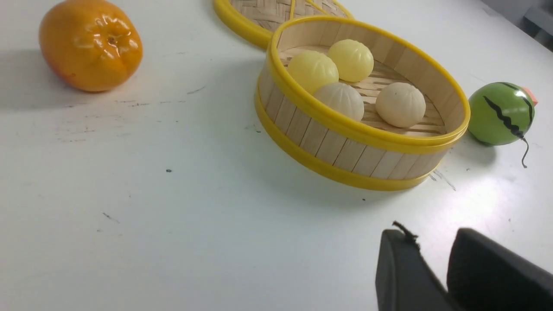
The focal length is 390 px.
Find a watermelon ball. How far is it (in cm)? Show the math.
Location: (502, 107)
Edges: (501, 145), (502, 82)
Size in the image = sqrt((502 - 501)^2 + (145 - 82)^2) = 63 px
Real size ≈ 7.4 cm
Depth = focal length * real size / size in the image = 390 * 7.4 / 63 = 45.8 cm
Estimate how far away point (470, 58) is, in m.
0.700
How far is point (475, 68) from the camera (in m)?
0.674
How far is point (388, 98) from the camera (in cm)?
40.4
